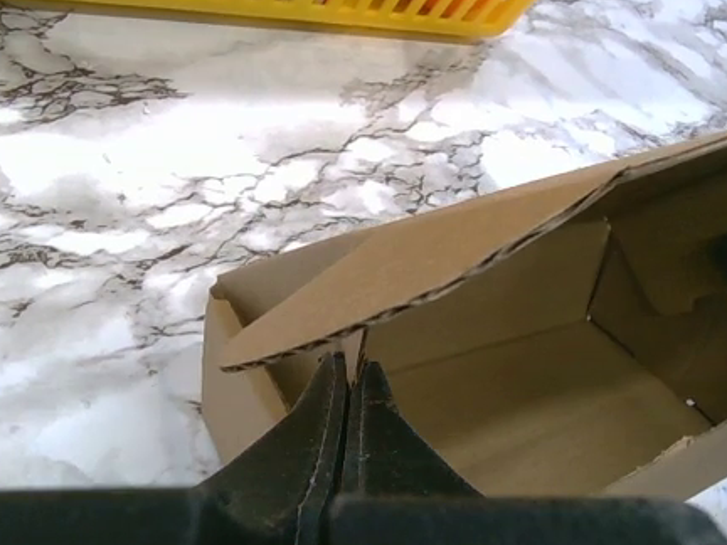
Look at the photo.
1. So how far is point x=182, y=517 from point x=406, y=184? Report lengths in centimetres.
27.0 centimetres or so.
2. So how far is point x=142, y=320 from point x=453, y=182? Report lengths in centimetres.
15.8 centimetres or so.
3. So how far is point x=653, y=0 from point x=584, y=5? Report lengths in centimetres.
9.1 centimetres or so.
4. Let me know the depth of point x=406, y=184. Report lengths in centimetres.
Around 29.8 centimetres.
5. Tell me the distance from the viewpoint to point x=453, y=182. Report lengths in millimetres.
It's roughly 310 millimetres from the lens.
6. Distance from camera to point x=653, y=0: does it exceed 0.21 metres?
Yes
